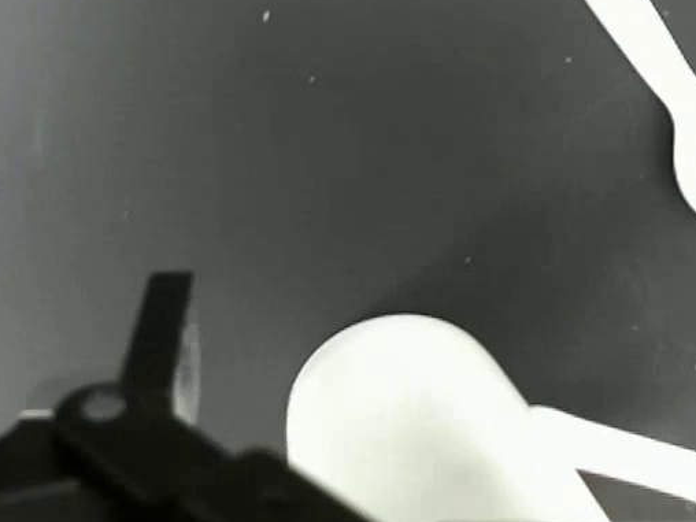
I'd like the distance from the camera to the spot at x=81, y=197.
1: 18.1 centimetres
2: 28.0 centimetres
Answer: 2
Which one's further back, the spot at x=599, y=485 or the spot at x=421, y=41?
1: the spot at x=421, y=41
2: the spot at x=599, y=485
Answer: 2
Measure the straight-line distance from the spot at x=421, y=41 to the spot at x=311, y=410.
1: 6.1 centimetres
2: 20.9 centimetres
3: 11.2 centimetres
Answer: 3
